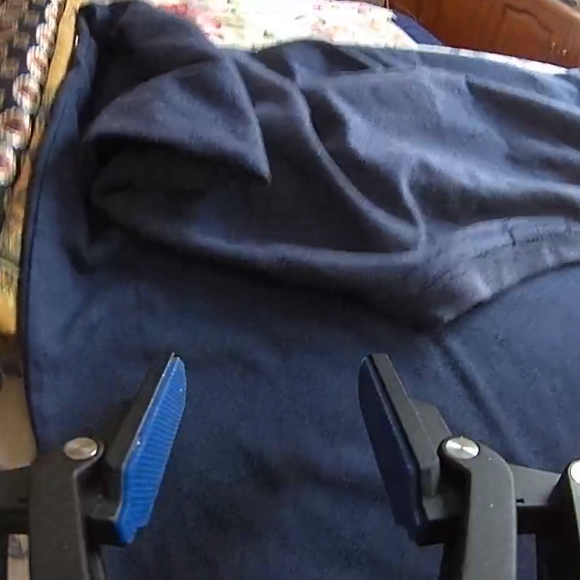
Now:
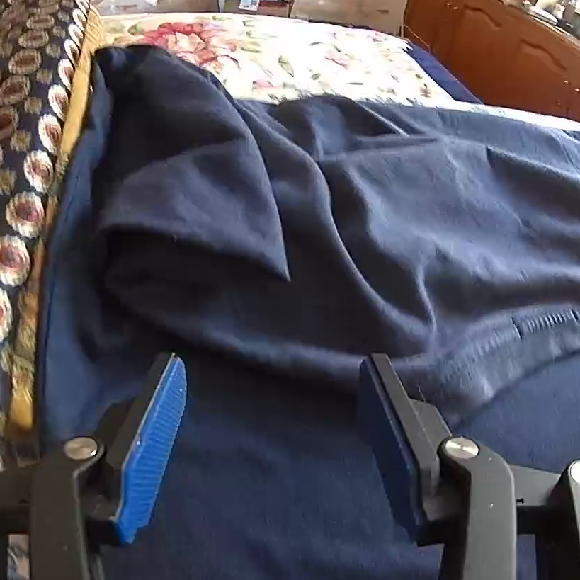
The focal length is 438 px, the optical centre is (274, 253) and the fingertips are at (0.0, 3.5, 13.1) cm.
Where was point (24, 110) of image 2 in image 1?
[13, 44]
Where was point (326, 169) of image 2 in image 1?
[307, 93]
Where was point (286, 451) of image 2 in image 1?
[277, 349]
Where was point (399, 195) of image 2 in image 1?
[381, 116]
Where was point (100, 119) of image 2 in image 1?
[86, 62]
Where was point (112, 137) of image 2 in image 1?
[97, 81]
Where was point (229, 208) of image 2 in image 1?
[208, 115]
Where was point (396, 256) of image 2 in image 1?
[380, 166]
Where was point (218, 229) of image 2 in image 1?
[198, 133]
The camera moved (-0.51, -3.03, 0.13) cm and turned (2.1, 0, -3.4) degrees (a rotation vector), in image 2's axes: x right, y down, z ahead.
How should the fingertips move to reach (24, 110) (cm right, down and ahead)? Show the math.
Match in image 1: (13, 44)
Lens distortion: too large to triangulate
Depth by eye ≈ 13.8 cm
Right of the camera ≈ -9.4 cm
Down from the camera ≈ -5.3 cm
From the fingertips = (right, down, depth) − fingertips = (-9.4, -5.3, 13.8) − (0.0, 3.5, 13.1) = (-9.4, -8.8, 0.7) cm
Between the fingers? no
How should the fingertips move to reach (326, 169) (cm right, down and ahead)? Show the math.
Match in image 1: (307, 93)
Lens distortion: too large to triangulate
Depth by eye ≈ 21.1 cm
Right of the camera = (x − centre x) × depth / focal length = (326 − 274) × 21.1 / 438 = 2.5 cm
Down from the camera = (y − centre y) × depth / focal length = (169 − 253) × 21.1 / 438 = -4.0 cm
From the fingertips = (right, down, depth) − fingertips = (2.5, -4.0, 21.1) − (0.0, 3.5, 13.1) = (2.5, -7.5, 8.0) cm
Between the fingers? no
